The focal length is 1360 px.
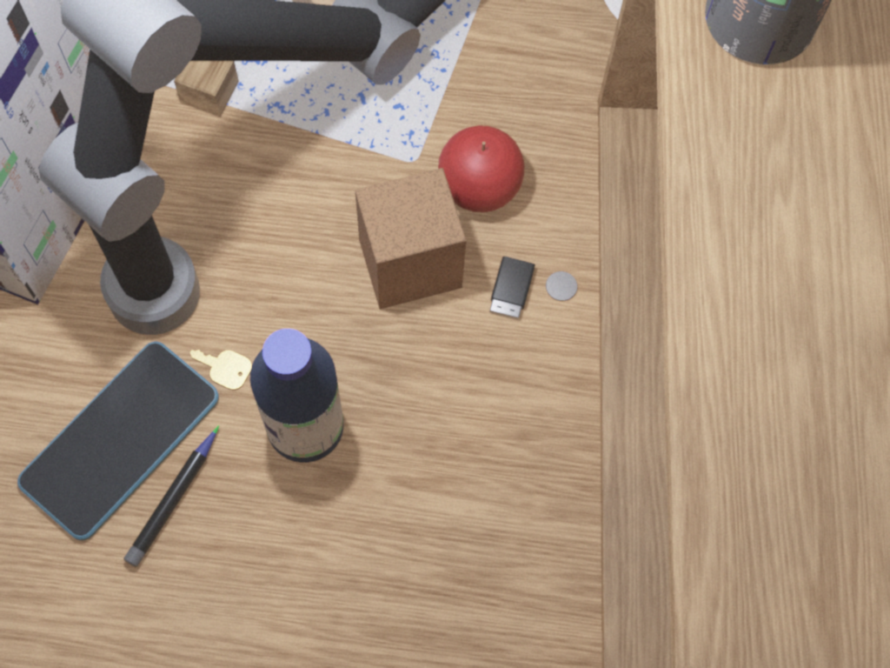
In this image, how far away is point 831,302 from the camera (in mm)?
745

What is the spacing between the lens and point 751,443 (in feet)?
2.346

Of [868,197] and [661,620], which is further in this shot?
[661,620]

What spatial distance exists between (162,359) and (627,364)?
34.5 cm

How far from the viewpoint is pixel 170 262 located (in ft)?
3.268

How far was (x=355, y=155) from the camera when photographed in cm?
108.2

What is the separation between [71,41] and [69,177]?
0.437 feet

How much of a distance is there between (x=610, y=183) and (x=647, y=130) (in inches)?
2.20

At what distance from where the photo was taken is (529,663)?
37.22 inches

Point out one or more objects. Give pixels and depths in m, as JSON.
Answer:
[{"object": "cube", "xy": [207, 85], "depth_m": 1.060}, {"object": "phone", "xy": [117, 440], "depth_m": 0.987}]

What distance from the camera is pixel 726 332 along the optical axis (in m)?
0.737

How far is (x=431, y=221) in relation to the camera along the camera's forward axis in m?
0.966

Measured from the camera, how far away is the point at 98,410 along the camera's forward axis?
994 millimetres

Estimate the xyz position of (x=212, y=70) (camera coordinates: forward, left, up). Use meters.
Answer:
(1.065, 0.182, 0.205)

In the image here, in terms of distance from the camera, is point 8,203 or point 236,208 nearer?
point 8,203

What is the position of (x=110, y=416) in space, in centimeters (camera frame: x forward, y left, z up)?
(99.3, 24.3, -6.0)

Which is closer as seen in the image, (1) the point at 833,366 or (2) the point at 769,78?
(1) the point at 833,366

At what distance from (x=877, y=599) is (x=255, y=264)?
54.4cm
